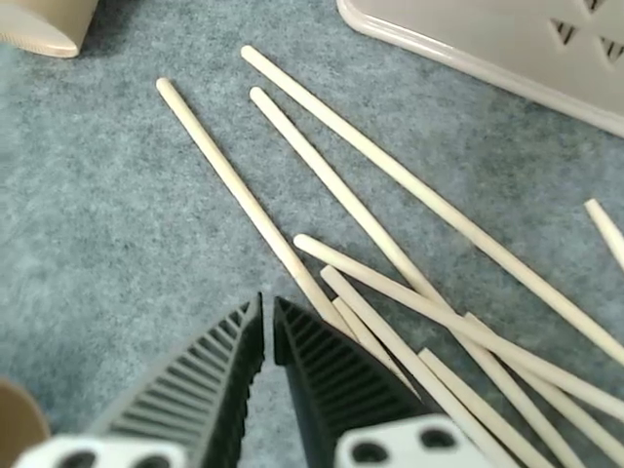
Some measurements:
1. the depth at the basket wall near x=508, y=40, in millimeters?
161
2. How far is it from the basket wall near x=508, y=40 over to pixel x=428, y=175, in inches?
2.2
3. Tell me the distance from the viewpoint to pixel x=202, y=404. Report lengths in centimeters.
8.4
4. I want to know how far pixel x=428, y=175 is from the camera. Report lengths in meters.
0.168
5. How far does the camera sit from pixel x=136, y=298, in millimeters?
166
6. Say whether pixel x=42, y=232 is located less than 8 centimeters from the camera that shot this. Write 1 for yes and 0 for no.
0
